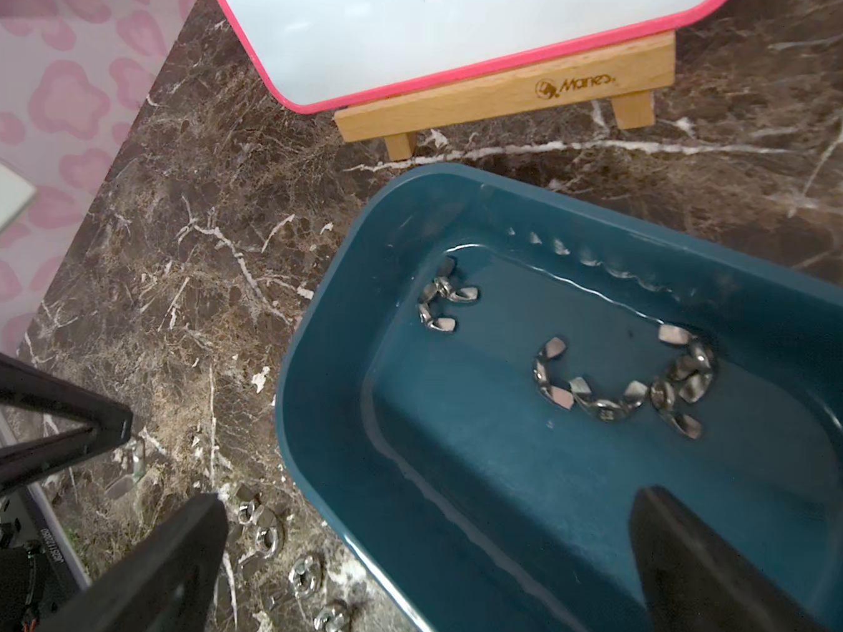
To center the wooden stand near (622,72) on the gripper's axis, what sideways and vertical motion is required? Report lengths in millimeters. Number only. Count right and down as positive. [92, -81]
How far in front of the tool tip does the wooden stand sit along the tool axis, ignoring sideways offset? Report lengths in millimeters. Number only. 152
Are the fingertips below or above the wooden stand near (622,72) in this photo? below
